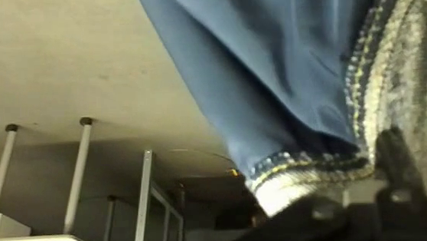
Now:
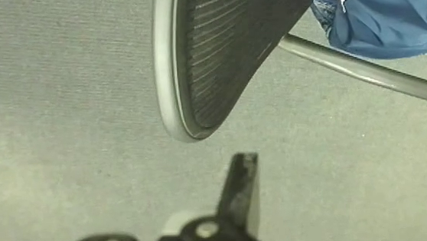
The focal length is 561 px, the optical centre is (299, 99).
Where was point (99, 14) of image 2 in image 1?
out of view
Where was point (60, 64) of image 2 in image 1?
out of view
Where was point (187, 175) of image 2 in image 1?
out of view
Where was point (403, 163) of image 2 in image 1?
out of view
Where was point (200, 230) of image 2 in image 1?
on the gripper
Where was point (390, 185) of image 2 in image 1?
out of view
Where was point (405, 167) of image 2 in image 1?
out of view
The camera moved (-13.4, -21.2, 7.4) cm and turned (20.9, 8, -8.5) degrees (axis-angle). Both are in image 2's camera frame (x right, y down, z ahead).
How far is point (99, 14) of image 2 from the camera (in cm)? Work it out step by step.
Match in image 1: out of view, so can't triangulate
Depth by eye ≈ 157.7 cm
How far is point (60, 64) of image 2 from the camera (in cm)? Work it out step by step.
Match in image 1: out of view, so can't triangulate
Depth by eye ≈ 170.0 cm
